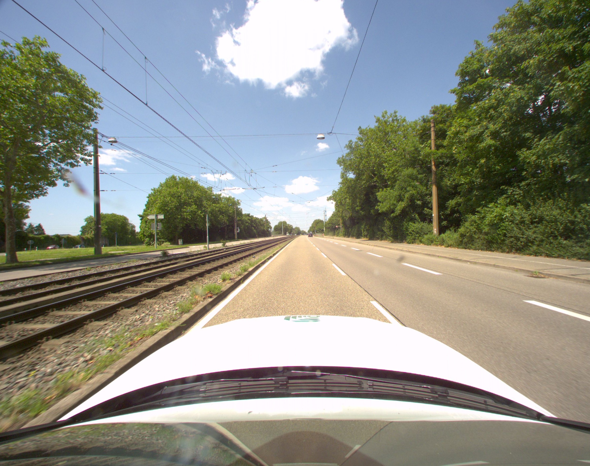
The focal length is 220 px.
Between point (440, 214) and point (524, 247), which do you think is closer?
point (524, 247)

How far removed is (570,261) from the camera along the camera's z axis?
8985 millimetres

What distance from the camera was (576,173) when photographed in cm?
935

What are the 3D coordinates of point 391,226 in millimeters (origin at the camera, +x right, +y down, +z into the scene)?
(12447, -735, 29749)

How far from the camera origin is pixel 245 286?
6.51 metres

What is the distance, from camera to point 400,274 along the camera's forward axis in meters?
8.03

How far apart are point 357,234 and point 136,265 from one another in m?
41.6

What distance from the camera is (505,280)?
693cm

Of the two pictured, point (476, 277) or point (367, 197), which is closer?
point (476, 277)

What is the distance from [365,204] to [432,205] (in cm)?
1502

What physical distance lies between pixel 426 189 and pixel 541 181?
36.3ft

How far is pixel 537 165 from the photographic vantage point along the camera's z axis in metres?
11.2

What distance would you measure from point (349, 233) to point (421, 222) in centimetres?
3286

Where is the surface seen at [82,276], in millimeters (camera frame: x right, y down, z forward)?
(-8270, 1679, 8442)

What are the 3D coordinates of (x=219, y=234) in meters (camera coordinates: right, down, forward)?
(-25.11, 0.76, 69.27)

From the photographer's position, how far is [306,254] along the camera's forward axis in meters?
16.0

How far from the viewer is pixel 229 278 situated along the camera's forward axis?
21.1ft

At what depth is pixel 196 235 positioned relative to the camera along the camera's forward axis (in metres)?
59.4

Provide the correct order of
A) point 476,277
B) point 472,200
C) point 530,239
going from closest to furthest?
point 476,277
point 530,239
point 472,200

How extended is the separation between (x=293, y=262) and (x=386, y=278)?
5124 mm

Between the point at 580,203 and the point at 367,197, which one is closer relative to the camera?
the point at 580,203

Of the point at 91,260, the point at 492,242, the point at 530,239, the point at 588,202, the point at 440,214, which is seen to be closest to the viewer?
the point at 588,202

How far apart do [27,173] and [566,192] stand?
3069 centimetres
